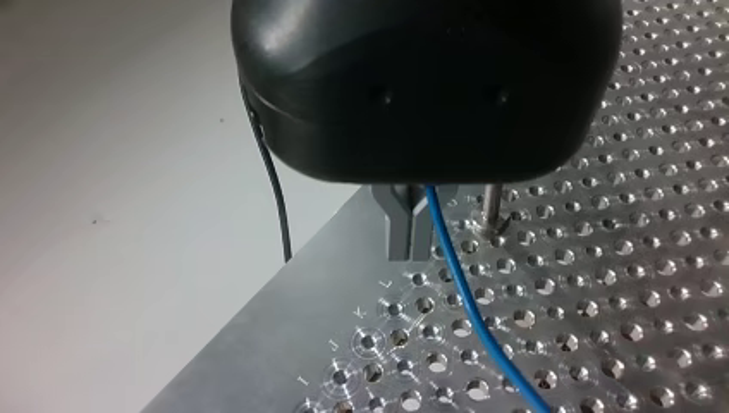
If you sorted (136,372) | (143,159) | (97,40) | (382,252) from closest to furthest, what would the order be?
(382,252), (136,372), (143,159), (97,40)

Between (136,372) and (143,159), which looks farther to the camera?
(143,159)

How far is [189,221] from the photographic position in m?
1.19

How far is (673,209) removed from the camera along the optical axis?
0.26m

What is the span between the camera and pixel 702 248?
0.812ft

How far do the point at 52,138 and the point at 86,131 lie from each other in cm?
9.4

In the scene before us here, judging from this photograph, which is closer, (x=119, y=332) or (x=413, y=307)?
(x=413, y=307)

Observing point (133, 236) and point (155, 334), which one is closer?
point (155, 334)

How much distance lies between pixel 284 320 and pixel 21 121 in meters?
1.59

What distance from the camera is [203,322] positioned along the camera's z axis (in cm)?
102.8

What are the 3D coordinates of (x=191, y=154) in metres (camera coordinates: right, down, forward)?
(-0.453, -0.174, 1.327)

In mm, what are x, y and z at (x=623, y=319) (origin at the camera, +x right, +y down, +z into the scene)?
(111, 42, 231)

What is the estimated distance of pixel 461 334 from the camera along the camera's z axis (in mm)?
237

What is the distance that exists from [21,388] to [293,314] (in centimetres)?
98.7

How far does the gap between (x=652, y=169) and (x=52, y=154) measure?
148.3 centimetres

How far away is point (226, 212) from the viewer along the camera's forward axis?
3.919 ft

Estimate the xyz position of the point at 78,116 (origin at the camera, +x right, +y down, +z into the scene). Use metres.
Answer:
(-0.816, -0.298, 1.464)

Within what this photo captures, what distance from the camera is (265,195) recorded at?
1.22 metres

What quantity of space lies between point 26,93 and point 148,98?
1.336 feet

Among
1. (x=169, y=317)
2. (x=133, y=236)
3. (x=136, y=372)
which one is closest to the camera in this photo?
(x=136, y=372)

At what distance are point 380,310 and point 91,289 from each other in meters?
1.04

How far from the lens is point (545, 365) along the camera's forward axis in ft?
0.73

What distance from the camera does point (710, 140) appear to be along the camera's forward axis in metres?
0.29
